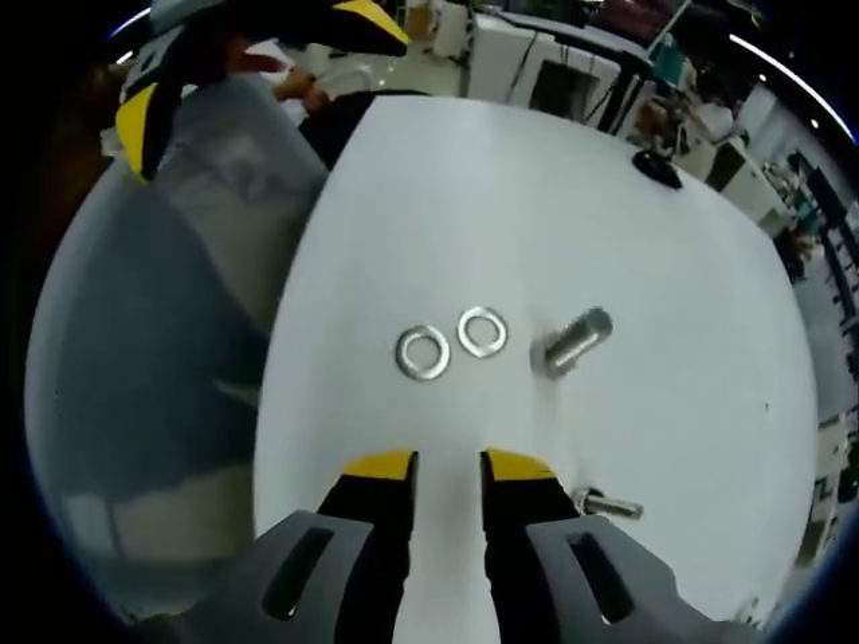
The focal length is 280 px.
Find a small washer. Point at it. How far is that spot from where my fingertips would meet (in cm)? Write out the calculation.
Where the fingertips would meet: pixel (447, 456), depth ≈ 12.5 cm
Small washer: pixel (478, 311), depth ≈ 19.8 cm
Forward = object depth - fingertip depth = 19.8 - 12.5 = 7.3 cm
Right of the fingertips ≈ 2.3 cm
Down from the fingertips ≈ -7.2 cm
Straight-line distance = sqrt(forward^2 + right^2 + down^2) = sqrt(7.3^2 + 2.3^2 + (-7.2)^2) = 10.5 cm
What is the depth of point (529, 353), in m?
0.19
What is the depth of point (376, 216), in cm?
22.8
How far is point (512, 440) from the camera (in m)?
0.17
